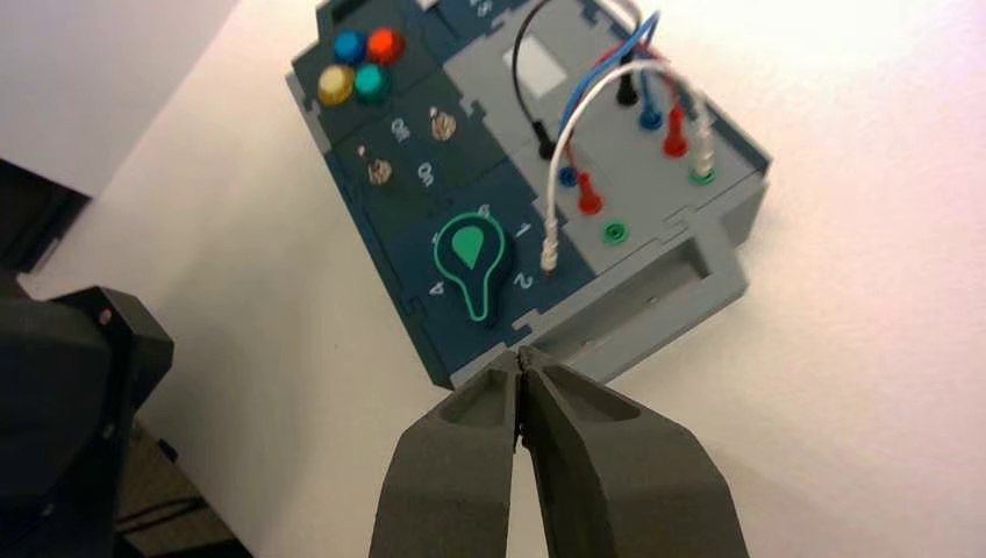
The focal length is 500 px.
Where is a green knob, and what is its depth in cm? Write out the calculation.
Position in the image: (371, 74)
Edges: (372, 64), (372, 102)
Apparent size = 102 - 64 = 38 px
Real size: about 2.9 cm
Depth = focal length * real size / apparent size = 500 * 2.9 / 38 = 38.2 cm
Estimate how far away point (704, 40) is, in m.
0.39
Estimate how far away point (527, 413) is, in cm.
12.3
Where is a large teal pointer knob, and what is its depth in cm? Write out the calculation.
Position in the image: (473, 258)
Edges: (434, 254), (506, 276)
Apparent size = sqrt((506 - 434)^2 + (276 - 254)^2) = 75 px
Real size: about 4.2 cm
Depth = focal length * real size / apparent size = 500 * 4.2 / 75 = 28.0 cm
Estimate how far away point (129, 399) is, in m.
0.32
